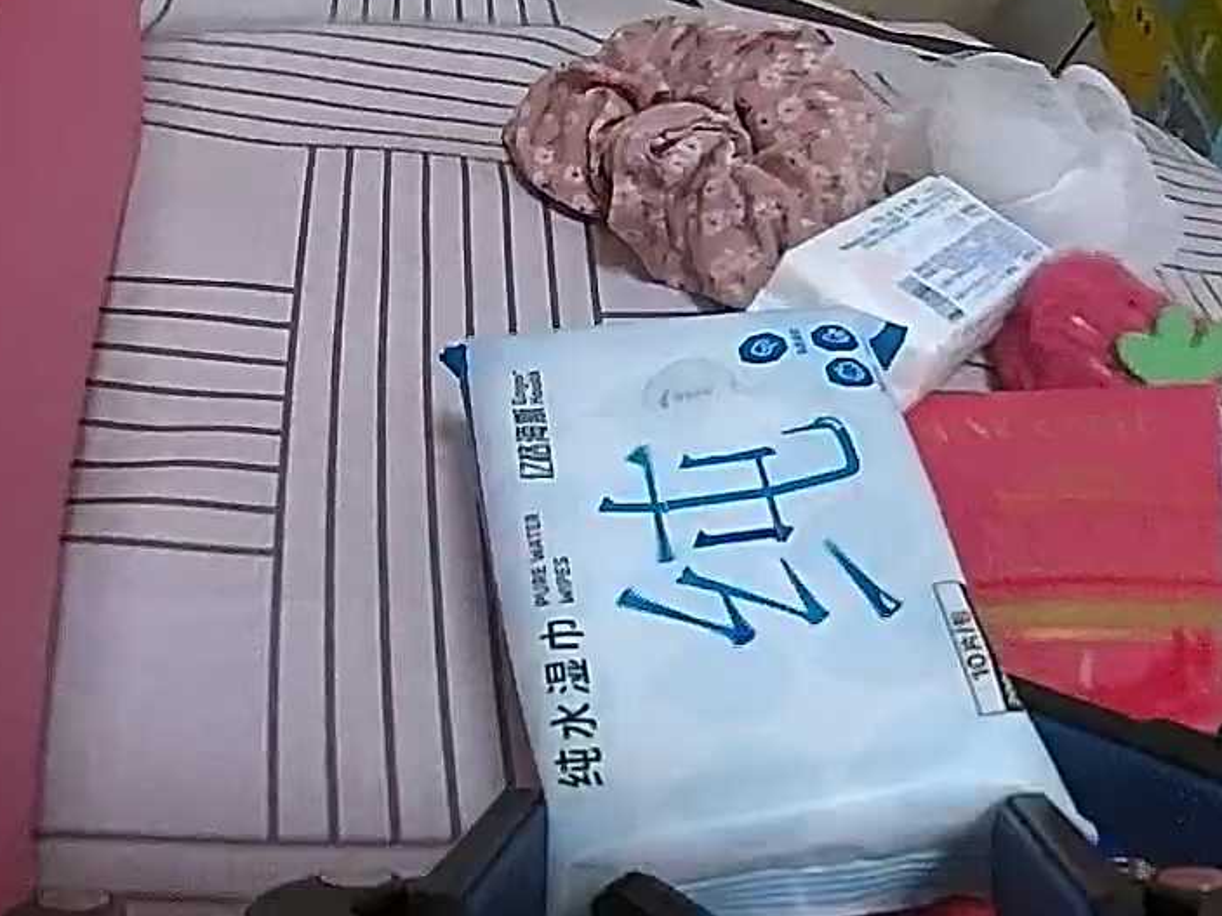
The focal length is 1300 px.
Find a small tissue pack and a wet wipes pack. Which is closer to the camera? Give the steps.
Small tissue pack: at (911, 272), depth ≈ 30.0 cm
Wet wipes pack: at (755, 576), depth ≈ 17.3 cm
Compare the depths: 17.3 < 30.0
Answer: wet wipes pack
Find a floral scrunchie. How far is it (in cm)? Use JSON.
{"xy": [711, 141], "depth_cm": 30.2}
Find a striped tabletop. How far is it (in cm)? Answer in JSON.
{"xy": [338, 419], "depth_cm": 25.9}
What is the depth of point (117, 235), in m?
0.263
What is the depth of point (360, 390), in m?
0.266
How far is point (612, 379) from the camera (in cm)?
19.8
